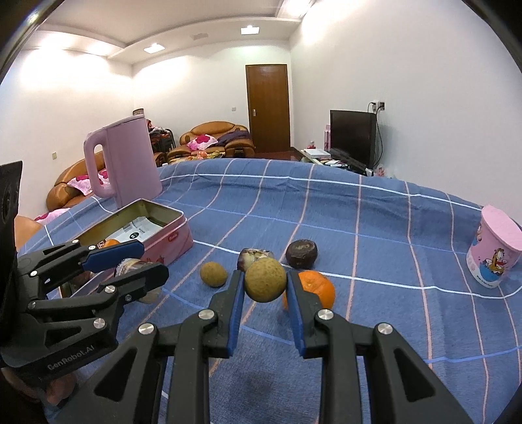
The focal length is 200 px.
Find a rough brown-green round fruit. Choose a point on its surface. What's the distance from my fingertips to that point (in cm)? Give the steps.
Where the fingertips would meet: pixel (265, 279), depth ~ 12.9 cm
Rough brown-green round fruit: pixel (265, 277), depth ~ 10.9 cm
Forward = object depth - fingertip depth = 10.9 - 12.9 = -2.0 cm
Right of the fingertips ~ 0.0 cm
Down from the fingertips ~ -0.7 cm
Straight-line distance = sqrt(forward**2 + right**2 + down**2) = sqrt((-2.0)**2 + 0.0**2 + (-0.7)**2) = 2.1 cm
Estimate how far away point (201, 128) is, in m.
3.523
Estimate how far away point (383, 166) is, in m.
1.347
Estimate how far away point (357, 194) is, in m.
0.297
